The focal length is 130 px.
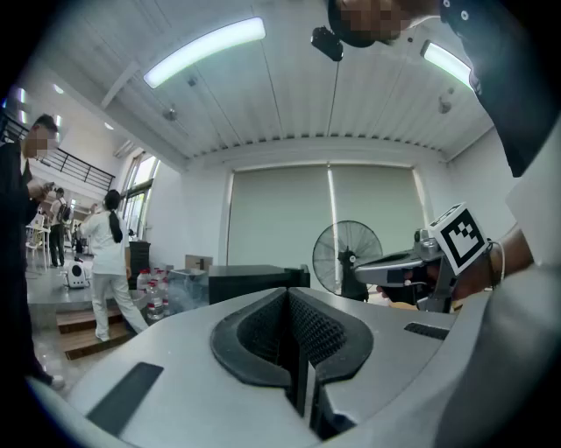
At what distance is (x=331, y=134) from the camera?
190.9 cm

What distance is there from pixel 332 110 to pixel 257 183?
1.669 m

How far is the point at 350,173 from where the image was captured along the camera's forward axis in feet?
6.741

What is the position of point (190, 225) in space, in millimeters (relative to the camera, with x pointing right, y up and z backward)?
(-1701, -58, -2109)

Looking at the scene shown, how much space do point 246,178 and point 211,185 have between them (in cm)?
66.4

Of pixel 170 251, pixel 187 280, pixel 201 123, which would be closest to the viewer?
pixel 187 280

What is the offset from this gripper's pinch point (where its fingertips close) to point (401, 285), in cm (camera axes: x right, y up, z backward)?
(14.7, -3.2, -2.2)

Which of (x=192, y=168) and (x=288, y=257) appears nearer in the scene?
(x=288, y=257)

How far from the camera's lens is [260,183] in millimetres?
2291

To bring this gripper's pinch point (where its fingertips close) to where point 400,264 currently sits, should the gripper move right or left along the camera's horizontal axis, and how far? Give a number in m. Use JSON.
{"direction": "right", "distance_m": 0.145}

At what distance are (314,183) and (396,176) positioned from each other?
1564 mm

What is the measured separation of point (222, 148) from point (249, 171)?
726 millimetres

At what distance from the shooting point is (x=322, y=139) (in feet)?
6.470

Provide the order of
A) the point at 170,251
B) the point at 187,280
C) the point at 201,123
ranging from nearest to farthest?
the point at 187,280 < the point at 201,123 < the point at 170,251

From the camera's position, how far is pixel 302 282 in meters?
0.546

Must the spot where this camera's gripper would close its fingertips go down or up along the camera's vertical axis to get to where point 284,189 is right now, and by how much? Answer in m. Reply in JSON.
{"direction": "up", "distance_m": 0.609}

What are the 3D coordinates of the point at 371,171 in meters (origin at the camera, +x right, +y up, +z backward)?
(1.519, 0.883, -1.998)

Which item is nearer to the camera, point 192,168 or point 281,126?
point 281,126

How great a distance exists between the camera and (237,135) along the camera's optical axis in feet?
6.328

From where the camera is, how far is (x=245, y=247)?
2123 millimetres

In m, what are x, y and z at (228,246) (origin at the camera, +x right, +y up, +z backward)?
(-0.969, -0.420, -2.166)

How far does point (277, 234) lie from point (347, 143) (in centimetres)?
190.7

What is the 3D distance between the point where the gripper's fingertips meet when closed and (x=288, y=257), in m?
1.954

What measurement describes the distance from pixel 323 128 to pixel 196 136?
2153mm

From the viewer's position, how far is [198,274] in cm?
146.6

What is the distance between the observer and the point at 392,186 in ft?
6.218

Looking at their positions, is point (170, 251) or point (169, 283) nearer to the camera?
point (169, 283)
